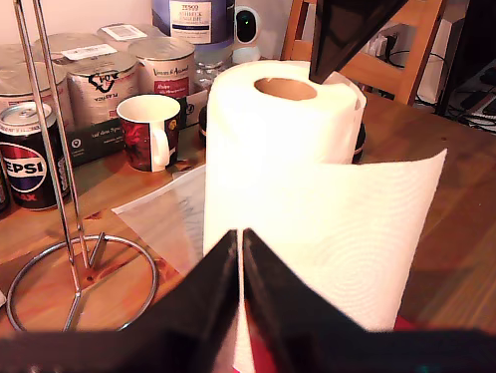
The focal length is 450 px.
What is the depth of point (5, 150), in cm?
48.3
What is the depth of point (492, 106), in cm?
155.3
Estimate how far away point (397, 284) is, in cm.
27.6
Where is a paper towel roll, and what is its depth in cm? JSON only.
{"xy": [343, 223], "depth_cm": 24.7}
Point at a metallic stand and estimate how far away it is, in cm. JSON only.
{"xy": [89, 258], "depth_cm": 46.1}
